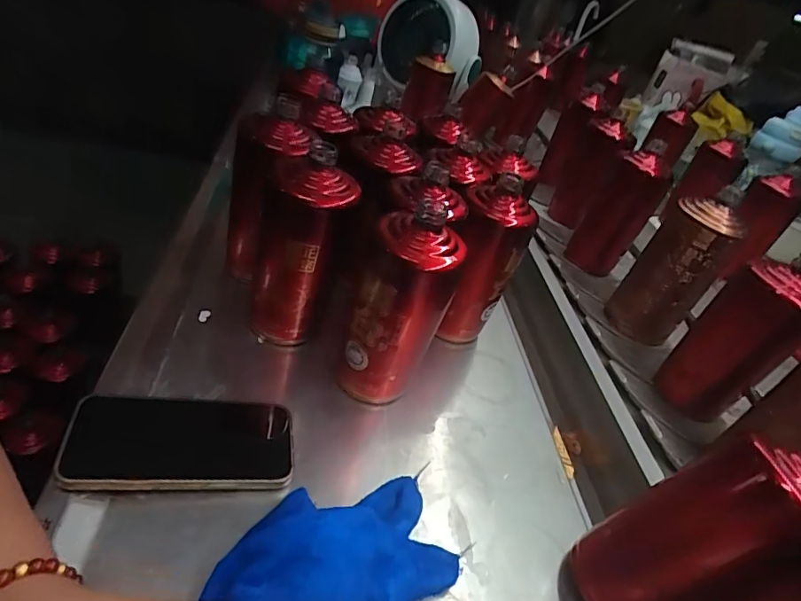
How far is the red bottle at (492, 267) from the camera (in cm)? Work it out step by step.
Endpoints: (507, 172), (469, 343)
True span ≈ 19.2 cm
Span in pixels = √((507 - 469)² + (343 - 172)²) = 175 px
Focal length ≈ 500 px
Depth = focal length · true span / span in pixels = 500 · 19.2 / 175 = 54.9 cm
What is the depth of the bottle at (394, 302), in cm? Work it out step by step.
Endpoints: (433, 200), (365, 403)
True span ≈ 19.1 cm
Span in pixels = √((433 - 365)² + (403 - 200)²) = 214 px
Depth = focal length · true span / span in pixels = 500 · 19.1 / 214 = 44.6 cm
